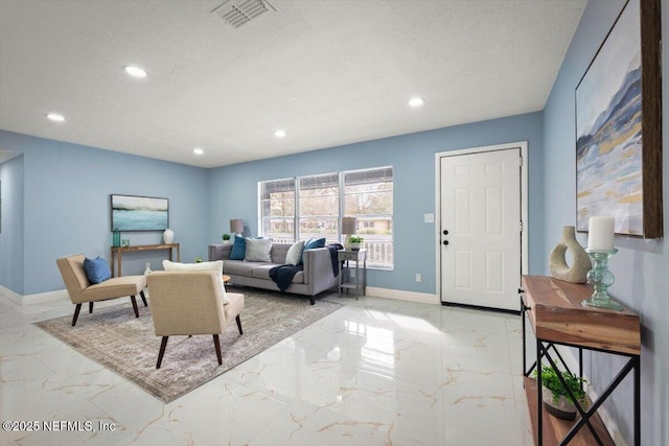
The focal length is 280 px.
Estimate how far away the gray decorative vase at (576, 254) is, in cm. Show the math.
Endpoints: (570, 225), (570, 282)
Actual span ≈ 31.5 cm
Span in the image = 282 - 225 = 57 px
Depth = focal length * actual span / span in the image = 280 * 31.5 / 57 = 154.7 cm
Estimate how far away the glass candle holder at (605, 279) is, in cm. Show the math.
Endpoints: (599, 251), (602, 308)
Actual span ≈ 23.4 cm
Span in the image = sqrt((602 - 599)^2 + (308 - 251)^2) = 57 px
Depth = focal length * actual span / span in the image = 280 * 23.4 / 57 = 114.9 cm
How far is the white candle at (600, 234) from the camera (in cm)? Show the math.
Endpoints: (600, 216), (600, 251)
Actual span ≈ 13.9 cm
Span in the image = 251 - 216 = 35 px
Depth = focal length * actual span / span in the image = 280 * 13.9 / 35 = 111.2 cm
